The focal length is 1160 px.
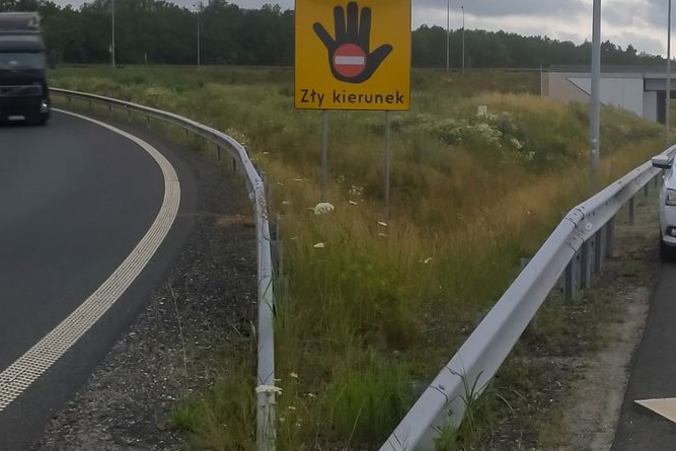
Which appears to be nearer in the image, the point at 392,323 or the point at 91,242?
the point at 392,323

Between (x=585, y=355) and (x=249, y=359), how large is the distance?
89.7 inches

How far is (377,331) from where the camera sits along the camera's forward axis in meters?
8.11

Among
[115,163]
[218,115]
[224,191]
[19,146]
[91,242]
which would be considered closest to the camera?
[91,242]

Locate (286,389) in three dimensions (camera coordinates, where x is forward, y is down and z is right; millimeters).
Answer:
(6204, 869, -277)

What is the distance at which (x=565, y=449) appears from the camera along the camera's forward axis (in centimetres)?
586

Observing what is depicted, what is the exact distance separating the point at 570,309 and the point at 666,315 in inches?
29.2

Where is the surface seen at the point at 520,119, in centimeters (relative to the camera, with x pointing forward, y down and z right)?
(4565, -415, 706)

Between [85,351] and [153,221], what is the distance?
6.98 m

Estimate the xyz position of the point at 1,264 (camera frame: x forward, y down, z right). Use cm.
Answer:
(1150, 40, -339)

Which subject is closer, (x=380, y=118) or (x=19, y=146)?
(x=19, y=146)

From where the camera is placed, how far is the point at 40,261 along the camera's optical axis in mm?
11588

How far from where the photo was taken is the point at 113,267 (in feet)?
37.0

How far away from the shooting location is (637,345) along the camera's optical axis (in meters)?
8.28

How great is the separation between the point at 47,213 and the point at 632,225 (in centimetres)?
800

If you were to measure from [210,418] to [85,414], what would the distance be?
3.10 ft

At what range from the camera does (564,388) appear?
702cm

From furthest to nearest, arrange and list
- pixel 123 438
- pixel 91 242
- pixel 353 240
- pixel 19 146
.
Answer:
1. pixel 19 146
2. pixel 91 242
3. pixel 353 240
4. pixel 123 438

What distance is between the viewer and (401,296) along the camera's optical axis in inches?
333

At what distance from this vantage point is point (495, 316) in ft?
21.1

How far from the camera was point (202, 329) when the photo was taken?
8.54 meters

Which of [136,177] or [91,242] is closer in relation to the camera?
[91,242]

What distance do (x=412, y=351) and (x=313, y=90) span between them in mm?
5619
